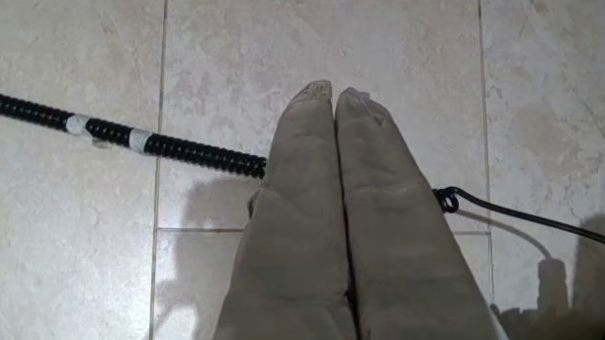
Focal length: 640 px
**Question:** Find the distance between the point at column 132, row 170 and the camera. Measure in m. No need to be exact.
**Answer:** 0.64 metres

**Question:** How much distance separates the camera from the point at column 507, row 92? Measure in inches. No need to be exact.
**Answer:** 27 inches

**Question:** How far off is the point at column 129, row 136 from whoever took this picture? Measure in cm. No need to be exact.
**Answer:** 62 centimetres

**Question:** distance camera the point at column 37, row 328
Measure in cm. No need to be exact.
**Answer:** 62 centimetres

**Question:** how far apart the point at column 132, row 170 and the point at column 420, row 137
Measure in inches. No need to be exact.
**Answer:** 11 inches

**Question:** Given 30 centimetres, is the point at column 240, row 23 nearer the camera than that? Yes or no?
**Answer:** no

